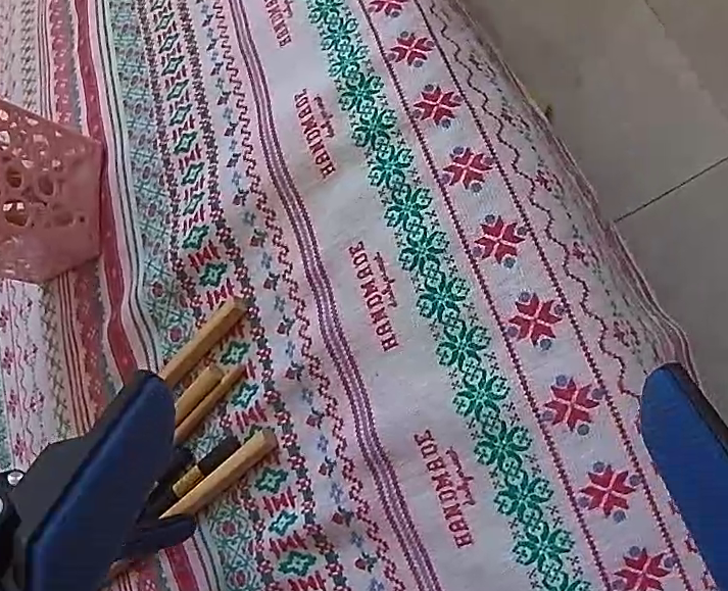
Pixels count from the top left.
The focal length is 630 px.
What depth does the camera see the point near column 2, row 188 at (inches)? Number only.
10.4
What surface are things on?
They are on a white cloth with red, green and purple woven-style patterns.
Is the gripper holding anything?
The gripper is open with nothing held between its fingers, though some sticks lie right by the left finger.
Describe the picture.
Two blue gripper fingers reach over a patterned cloth, with several wooden sticks and a dark stick-like item by the left finger and a pink openwork basket at the left edge.
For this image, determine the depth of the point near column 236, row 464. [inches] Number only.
9.4
